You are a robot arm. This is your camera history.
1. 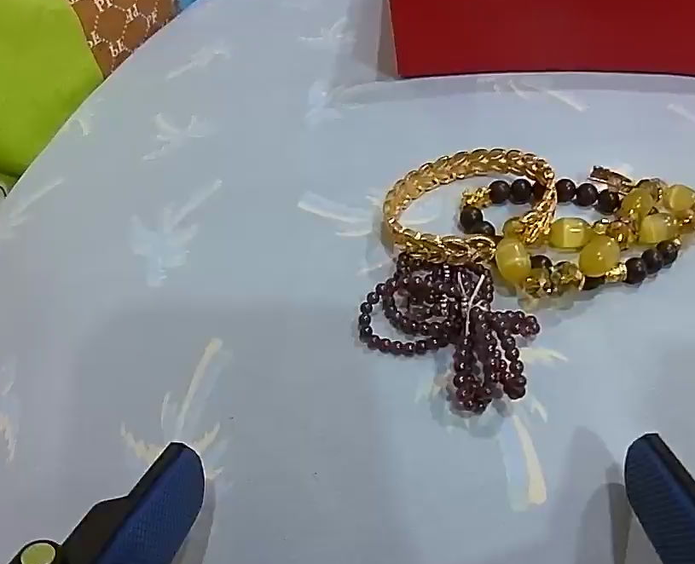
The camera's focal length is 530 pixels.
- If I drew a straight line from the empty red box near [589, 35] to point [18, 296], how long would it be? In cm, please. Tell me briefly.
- 28.9 centimetres
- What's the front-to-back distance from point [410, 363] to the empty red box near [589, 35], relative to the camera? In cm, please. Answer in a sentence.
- I'd say 7.6 centimetres.
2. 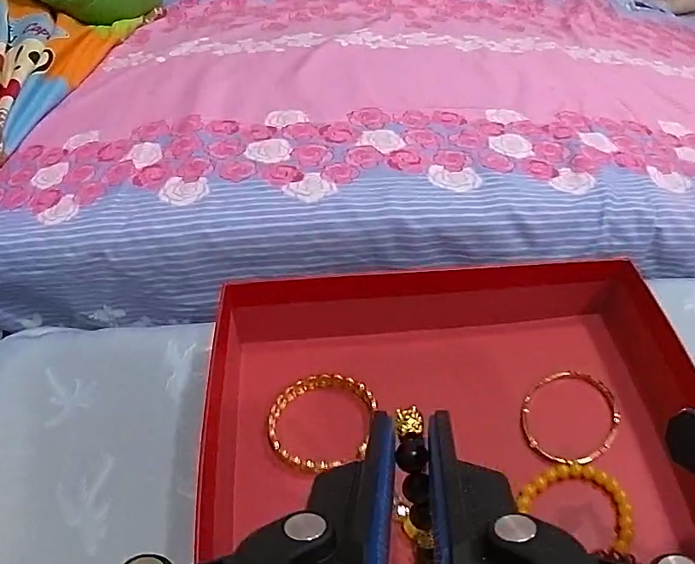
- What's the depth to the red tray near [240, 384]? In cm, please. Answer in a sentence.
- It's about 28.9 centimetres away.
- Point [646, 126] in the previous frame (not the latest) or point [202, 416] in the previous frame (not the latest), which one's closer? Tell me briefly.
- Point [202, 416] in the previous frame (not the latest).
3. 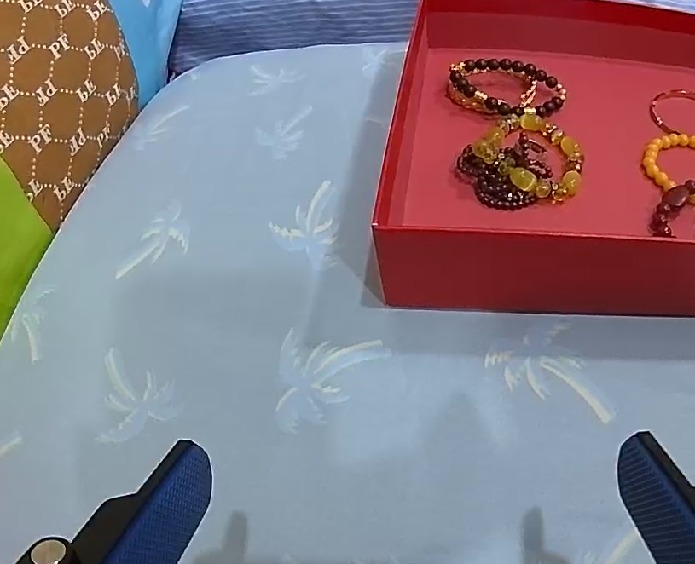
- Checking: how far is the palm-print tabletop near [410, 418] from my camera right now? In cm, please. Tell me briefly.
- Depth: 19.1 centimetres.
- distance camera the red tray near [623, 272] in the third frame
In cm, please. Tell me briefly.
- Maybe 17.8 centimetres.
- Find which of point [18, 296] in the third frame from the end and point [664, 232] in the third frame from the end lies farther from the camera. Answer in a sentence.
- Point [18, 296] in the third frame from the end is the farther one.
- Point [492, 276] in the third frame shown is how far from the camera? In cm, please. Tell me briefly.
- About 19.5 centimetres.
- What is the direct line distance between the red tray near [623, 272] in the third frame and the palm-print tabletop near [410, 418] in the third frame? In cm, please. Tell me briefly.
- Just about 9.8 centimetres.
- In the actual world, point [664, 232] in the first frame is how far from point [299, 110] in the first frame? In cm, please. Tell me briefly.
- About 17.1 centimetres apart.
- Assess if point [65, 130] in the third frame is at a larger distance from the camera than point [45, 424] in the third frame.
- yes
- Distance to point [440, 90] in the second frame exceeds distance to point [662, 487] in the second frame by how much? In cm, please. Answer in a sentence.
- It's 26.2 centimetres farther away.
